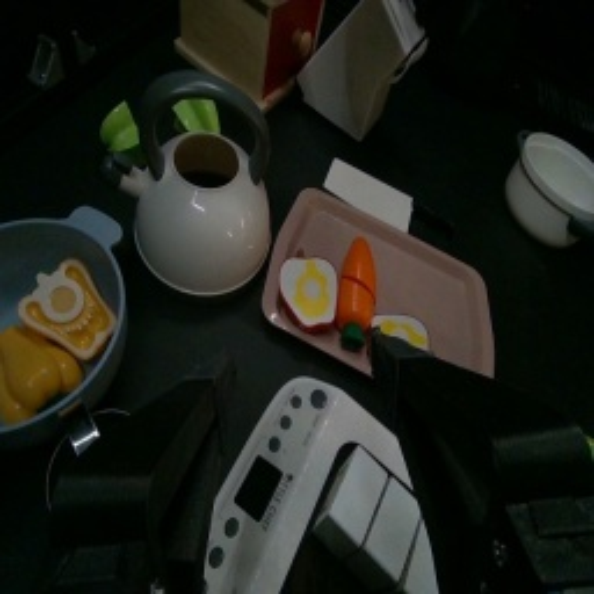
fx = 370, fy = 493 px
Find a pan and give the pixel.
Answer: <22, 265>
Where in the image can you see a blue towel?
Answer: No blue towel visible.
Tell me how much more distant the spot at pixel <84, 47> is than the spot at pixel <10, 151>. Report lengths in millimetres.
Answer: 71 mm.
